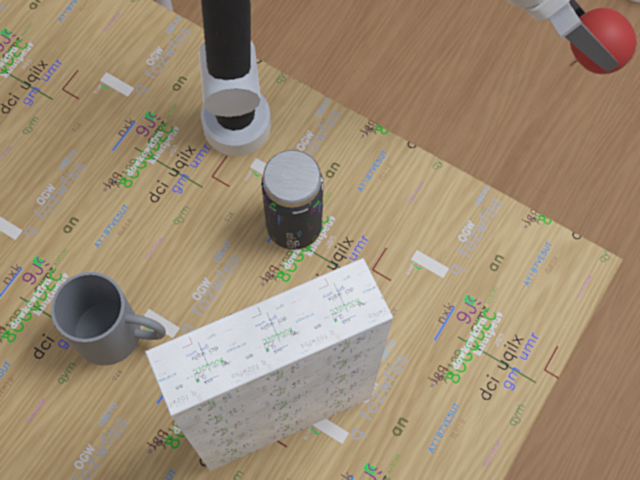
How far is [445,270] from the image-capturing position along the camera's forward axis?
1098 millimetres

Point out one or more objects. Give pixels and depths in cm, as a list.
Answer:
- jar (293, 199): 98.0 cm

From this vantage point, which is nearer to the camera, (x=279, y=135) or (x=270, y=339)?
(x=270, y=339)

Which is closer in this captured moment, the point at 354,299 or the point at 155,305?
the point at 354,299

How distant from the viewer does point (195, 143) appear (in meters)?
1.152

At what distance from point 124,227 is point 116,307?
9.6cm

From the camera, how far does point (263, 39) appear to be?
6.518 ft

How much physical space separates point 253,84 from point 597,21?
0.374m

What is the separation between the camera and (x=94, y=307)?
3.530 feet

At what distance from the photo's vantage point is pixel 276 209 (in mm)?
1001

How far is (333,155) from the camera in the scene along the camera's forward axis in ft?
3.766

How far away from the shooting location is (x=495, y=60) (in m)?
1.973

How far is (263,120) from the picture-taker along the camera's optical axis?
3.689 feet

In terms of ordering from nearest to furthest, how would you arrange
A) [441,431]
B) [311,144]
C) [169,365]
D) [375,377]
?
[169,365] → [375,377] → [441,431] → [311,144]

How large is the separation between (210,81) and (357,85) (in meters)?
0.959

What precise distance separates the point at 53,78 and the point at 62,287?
0.318 m

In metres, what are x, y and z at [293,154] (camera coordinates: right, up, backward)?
(-0.027, 0.087, -0.998)

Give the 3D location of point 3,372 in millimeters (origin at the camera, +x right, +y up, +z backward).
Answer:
(-339, -142, -1054)
